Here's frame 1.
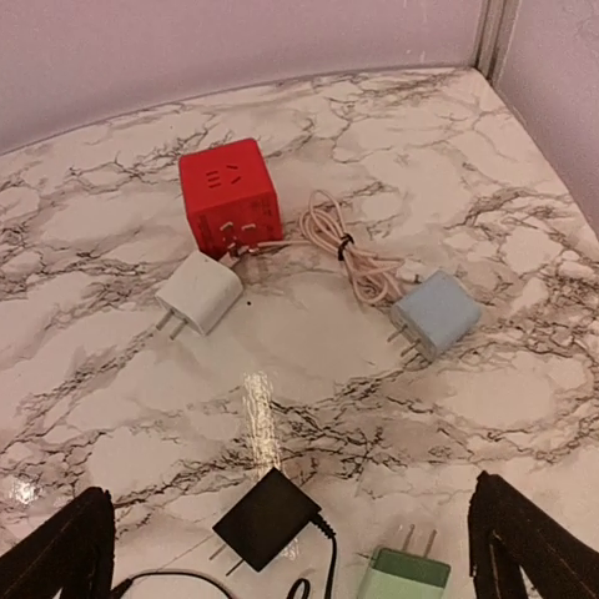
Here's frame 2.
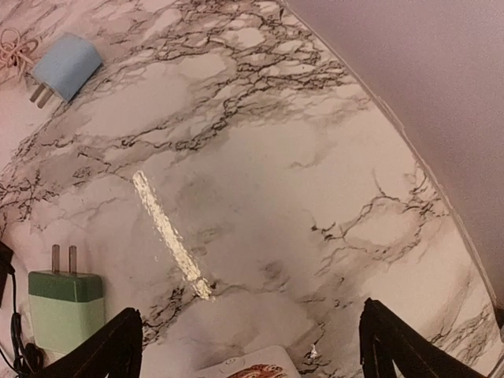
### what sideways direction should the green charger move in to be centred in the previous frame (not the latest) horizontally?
left

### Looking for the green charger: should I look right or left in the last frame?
left

